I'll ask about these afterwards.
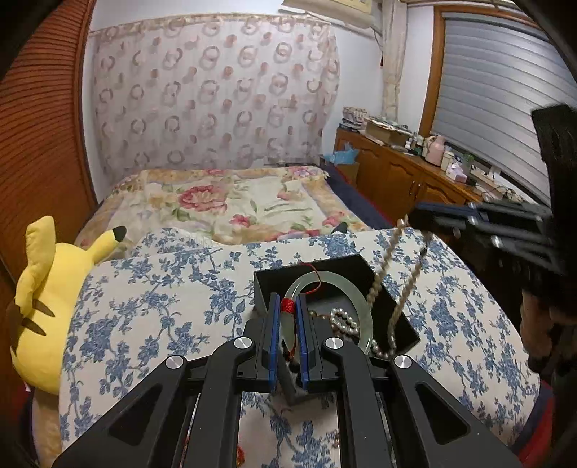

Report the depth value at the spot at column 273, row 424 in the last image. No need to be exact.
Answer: I'd estimate 15 centimetres.
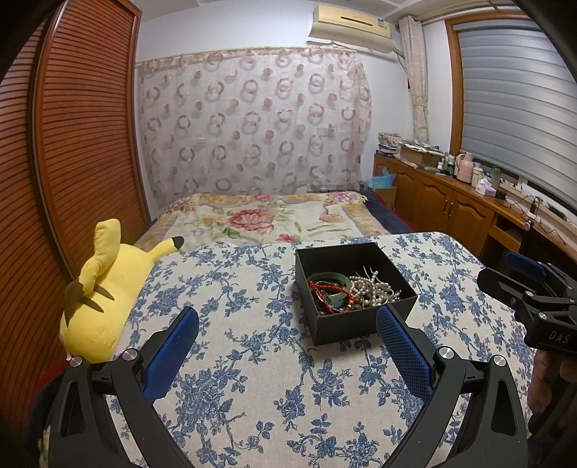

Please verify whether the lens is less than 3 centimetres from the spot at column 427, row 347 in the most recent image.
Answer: No.
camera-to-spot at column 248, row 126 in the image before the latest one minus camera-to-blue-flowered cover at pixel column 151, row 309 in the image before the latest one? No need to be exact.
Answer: 157 centimetres farther.
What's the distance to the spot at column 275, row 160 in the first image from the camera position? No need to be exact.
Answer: 208 centimetres or so.
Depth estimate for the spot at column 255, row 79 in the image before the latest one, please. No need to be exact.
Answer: 152 centimetres from the camera.
